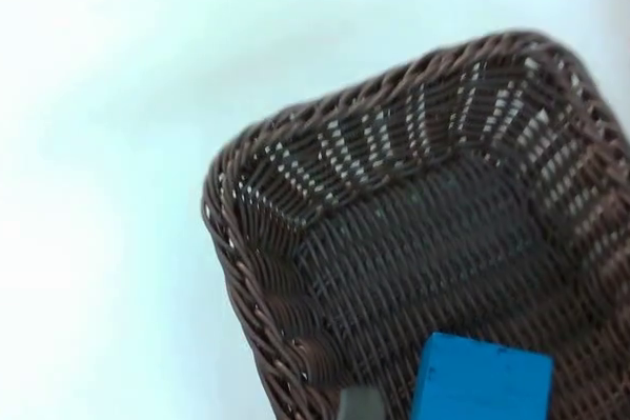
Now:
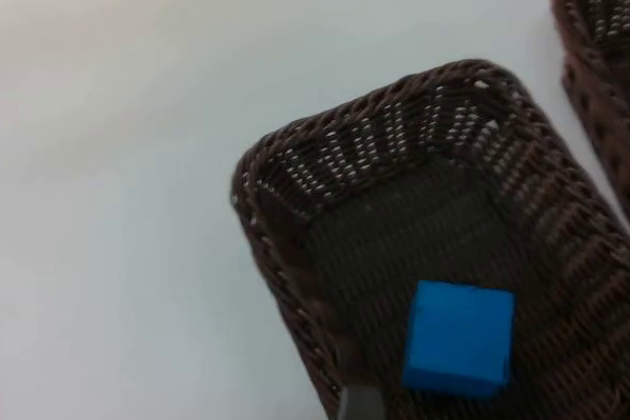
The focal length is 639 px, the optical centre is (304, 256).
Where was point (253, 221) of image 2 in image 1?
[228, 241]
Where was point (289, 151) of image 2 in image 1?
[280, 146]
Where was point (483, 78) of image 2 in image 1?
[534, 56]
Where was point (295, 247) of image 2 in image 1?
[283, 266]
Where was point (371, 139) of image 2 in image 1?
[385, 131]
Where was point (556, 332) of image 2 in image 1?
[603, 386]
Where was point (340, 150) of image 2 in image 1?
[345, 143]
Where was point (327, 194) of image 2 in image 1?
[328, 196]
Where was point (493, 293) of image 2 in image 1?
[527, 354]
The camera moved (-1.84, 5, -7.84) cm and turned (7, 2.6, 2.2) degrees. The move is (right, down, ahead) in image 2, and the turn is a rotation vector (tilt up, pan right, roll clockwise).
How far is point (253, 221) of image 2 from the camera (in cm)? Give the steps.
Same point in image 1: (228, 241)
Lens distortion: small
With the camera's turn undone = (228, 241) rotated by (-7, -2.6, -2.2) degrees = (199, 323)
Parallax in y = 323 - 221 = 102 px
Pixels from centre = 323 - 256 = 67 px
Depth = (focal length · move down - pixels from centre · move ahead) / parallax = (639 · 5 - 67 · (-7.84)) / 102 = (3195 - (-525.28)) / 102 = 3720.28 / 102 = 36.5 cm
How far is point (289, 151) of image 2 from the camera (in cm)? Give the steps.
Same point in image 1: (280, 146)
Lens distortion: small
With the camera's turn undone = (280, 146) rotated by (-7, -2.6, -2.2) degrees = (249, 226)
Parallax in y = 226 - 151 = 75 px
Pixels from centre = 226 - 256 = -30 px
Depth = (focal length · move down - pixels from centre · move ahead) / parallax = (639 · 5 - (-30) · (-7.84)) / 75 = (3195 - 235.2) / 75 = 2959.8 / 75 = 39.5 cm
